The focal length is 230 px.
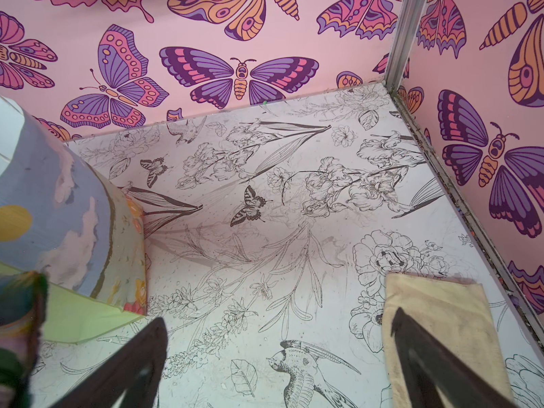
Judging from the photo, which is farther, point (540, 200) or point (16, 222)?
point (540, 200)

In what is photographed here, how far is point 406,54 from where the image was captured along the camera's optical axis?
54.6cm

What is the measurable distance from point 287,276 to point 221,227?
0.501 ft

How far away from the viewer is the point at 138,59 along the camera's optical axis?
0.54m

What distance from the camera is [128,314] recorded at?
352mm

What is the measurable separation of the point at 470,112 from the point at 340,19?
0.33m

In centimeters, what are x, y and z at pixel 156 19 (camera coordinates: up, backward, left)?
(36.2, -48.4, 24.1)

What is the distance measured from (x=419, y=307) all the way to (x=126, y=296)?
0.42 metres

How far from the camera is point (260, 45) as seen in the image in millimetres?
536

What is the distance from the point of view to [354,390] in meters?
0.29

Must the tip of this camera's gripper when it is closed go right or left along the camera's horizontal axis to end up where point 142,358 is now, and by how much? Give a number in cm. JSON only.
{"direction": "left", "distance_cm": 4.8}

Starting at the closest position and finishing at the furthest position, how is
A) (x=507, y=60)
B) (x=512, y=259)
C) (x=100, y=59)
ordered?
1. (x=507, y=60)
2. (x=512, y=259)
3. (x=100, y=59)

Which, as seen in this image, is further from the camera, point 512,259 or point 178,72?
point 178,72

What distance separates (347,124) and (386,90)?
0.15 meters

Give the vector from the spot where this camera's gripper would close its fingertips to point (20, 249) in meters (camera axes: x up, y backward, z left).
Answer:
(0.011, -0.118, 0.229)

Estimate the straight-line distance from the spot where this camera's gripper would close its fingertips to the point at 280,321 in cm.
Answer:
27.4

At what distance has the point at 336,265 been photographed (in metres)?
0.37

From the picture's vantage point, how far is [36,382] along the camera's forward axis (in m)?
0.36

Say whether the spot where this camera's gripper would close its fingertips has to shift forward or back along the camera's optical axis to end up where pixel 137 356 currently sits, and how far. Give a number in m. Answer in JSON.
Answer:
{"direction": "back", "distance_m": 0.017}

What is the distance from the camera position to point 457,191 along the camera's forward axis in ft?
1.48

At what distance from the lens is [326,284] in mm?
361

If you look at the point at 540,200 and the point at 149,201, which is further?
the point at 149,201

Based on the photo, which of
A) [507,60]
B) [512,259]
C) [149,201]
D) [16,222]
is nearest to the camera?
[16,222]

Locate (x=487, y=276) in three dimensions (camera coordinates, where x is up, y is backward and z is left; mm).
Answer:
(-100, -331, -320)

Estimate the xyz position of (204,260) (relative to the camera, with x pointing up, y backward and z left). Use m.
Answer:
(-0.093, -0.412, 0.119)

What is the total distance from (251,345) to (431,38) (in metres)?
0.64

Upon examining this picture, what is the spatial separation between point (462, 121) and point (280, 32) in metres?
0.42
